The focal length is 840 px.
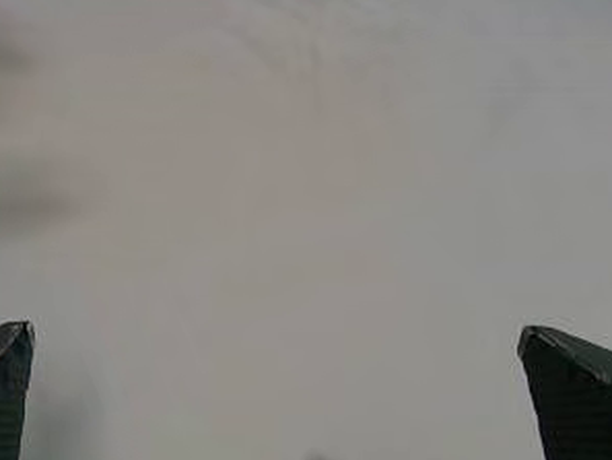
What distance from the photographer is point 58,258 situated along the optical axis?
33.1cm

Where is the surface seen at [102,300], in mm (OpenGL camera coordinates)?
(-83, -28, -331)

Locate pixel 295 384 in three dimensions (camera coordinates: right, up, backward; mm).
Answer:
(-5, -66, -359)

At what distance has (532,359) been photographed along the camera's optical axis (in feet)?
0.38

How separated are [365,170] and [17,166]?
7.55 inches

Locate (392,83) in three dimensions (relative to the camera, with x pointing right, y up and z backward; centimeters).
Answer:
(5.1, 8.9, -51.4)

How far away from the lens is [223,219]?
38.5 cm

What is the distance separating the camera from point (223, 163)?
1.328 ft

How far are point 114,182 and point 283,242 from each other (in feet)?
0.28

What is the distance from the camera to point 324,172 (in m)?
0.44

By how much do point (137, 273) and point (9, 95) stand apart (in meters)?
0.10

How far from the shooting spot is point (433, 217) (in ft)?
1.54

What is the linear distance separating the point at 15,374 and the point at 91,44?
33.2 centimetres

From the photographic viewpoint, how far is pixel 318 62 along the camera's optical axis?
0.49 meters

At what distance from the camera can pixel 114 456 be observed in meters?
0.30

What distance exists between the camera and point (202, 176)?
0.39m

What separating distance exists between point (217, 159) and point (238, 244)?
48 mm
